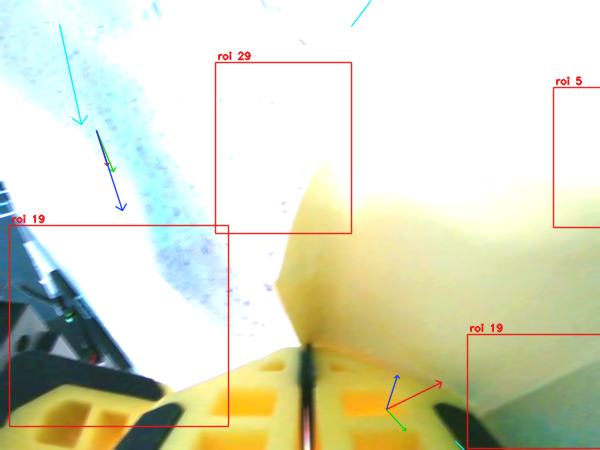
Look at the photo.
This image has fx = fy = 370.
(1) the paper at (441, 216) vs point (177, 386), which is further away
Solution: That would be point (177, 386).
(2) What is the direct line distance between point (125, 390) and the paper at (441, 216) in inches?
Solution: The distance is about 3.8 inches.
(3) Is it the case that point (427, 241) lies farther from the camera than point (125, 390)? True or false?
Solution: false
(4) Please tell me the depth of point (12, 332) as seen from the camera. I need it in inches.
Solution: The camera is 4.7 inches from point (12, 332).
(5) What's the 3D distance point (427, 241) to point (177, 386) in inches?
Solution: Straight line: 8.7 inches.
